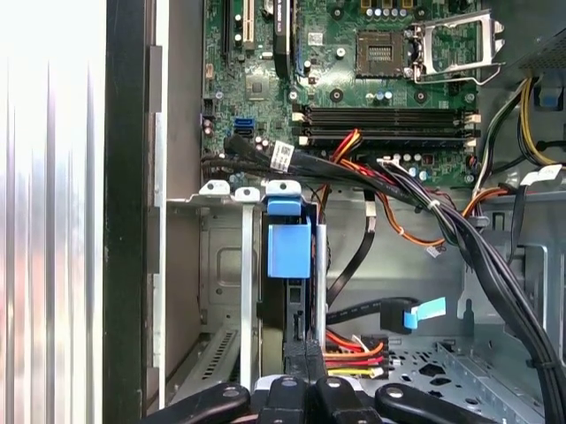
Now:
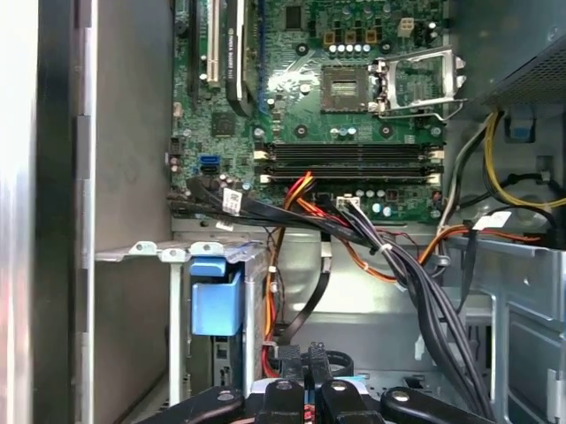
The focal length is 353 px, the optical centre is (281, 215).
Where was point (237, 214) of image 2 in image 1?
[285, 170]
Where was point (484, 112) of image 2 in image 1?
[516, 79]
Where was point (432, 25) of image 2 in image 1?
out of view
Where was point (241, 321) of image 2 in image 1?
[314, 264]
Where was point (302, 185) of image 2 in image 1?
[351, 141]
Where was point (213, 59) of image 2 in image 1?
[249, 19]
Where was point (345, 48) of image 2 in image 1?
[381, 12]
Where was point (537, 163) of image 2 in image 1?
[564, 131]
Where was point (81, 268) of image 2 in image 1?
[153, 205]
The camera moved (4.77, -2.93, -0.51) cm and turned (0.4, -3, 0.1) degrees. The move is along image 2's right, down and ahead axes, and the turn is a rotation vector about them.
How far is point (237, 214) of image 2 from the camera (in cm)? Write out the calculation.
In image 1: (285, 170)
Lens distortion: small
Corrected for the turn = (285, 170) rotated by (-0.4, 3, -0.1) degrees = (303, 172)
Shift in x = 303 - 237 = 66 px
Pixels from centre = 303 - 281 = 22 px
Depth = (focal length * move right - pixels from centre * move ahead) / shift = (353 * 4.77 - 22 * (-0.51)) / 66 = (1683.81 - (-11.22)) / 66 = 1695.03 / 66 = 25.7 cm
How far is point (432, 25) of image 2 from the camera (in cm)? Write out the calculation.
In image 1: out of view, so can't triangulate
Depth: about 29.6 cm
